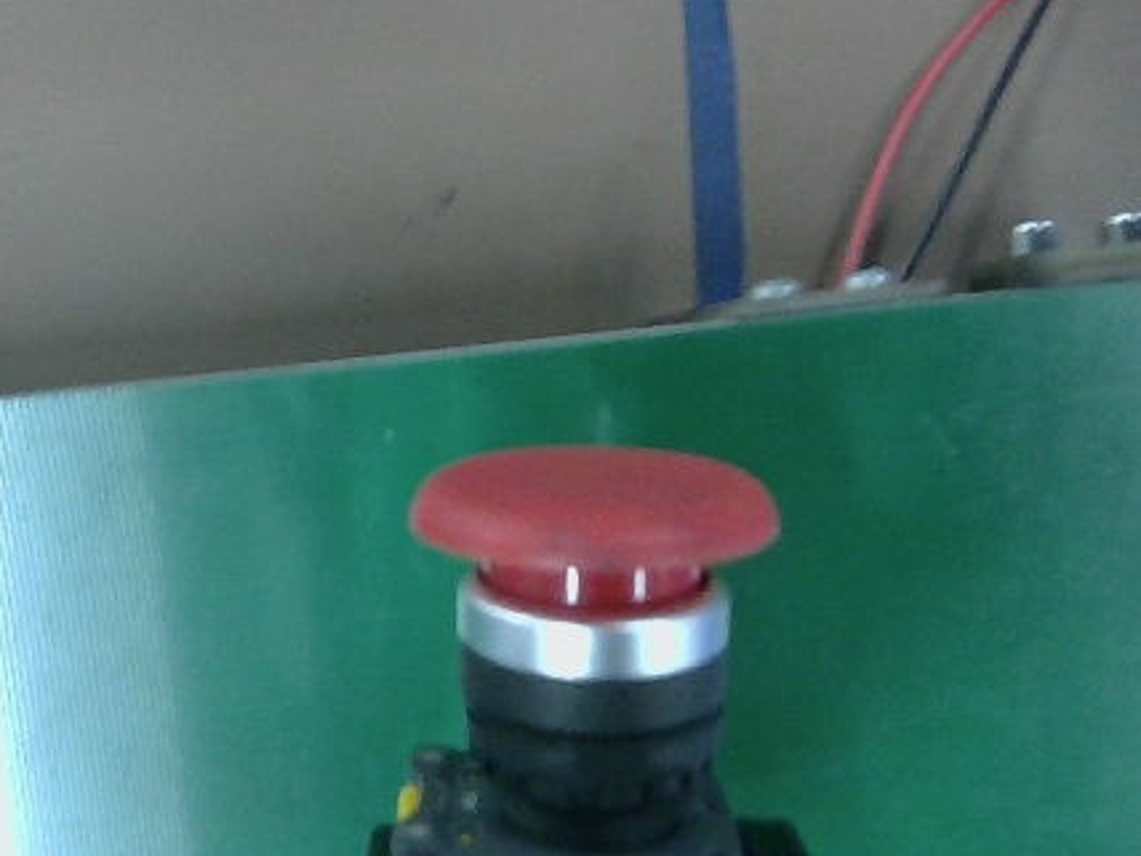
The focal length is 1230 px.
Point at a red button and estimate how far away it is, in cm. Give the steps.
Pixel: (569, 529)
Endpoints: (417, 530), (777, 530)
Apparent span = 777 - 417 = 360 px
True span ≈ 4.1 cm
Depth = focal length × true span / apparent span = 1230 × 4.1 / 360 = 14.0 cm
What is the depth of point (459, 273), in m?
0.257
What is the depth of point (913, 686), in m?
0.192
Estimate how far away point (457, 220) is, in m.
0.256
